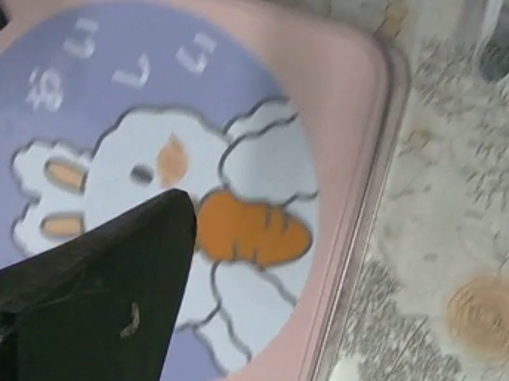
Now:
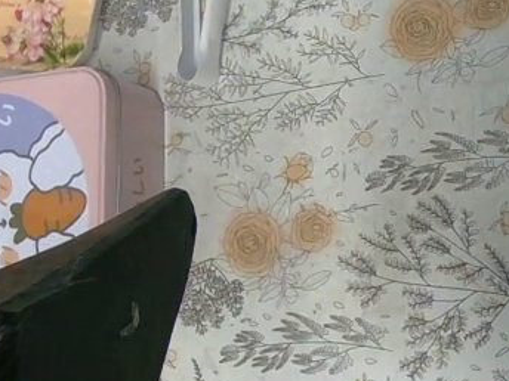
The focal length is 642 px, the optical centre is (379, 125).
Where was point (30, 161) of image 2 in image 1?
[225, 143]
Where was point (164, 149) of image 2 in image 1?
[396, 146]
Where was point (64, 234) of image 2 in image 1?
[263, 270]
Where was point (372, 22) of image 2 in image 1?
out of view
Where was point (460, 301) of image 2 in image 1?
out of view
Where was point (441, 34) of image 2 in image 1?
out of view
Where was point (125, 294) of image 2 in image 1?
on the gripper
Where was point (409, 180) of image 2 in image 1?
out of view
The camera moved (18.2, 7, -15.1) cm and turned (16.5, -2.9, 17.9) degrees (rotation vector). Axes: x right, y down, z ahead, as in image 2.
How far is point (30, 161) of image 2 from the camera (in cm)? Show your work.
Match in image 1: (225, 143)
Lens distortion: small
Corrected for the turn = (225, 143) rotated by (-16.5, 2.9, -17.9) degrees = (294, 376)
Parallax in x = 294 − 30 = 264 px
Pixels from centre = 294 − 379 = -85 px
Depth = (focal length × move right − pixels from centre × move ahead) / parallax = (642 × 18.2 − (-85) × (-15.1)) / 264 = (11684.4 − 1283.5) / 264 = 10400.9 / 264 = 39.4 cm
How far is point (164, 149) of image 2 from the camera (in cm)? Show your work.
Match in image 1: (396, 146)
Lens distortion: small
Corrected for the turn = (396, 146) rotated by (-16.5, 2.9, -17.9) degrees = (466, 323)
Parallax in x = 466 − 164 = 302 px
Pixels from centre = 466 − 379 = 87 px
Depth = (focal length × move right − pixels from centre × move ahead) / parallax = (642 × 18.2 − 87 × (-15.1)) / 302 = (11684.4 − (-1313.7)) / 302 = 12998.1 / 302 = 43.0 cm
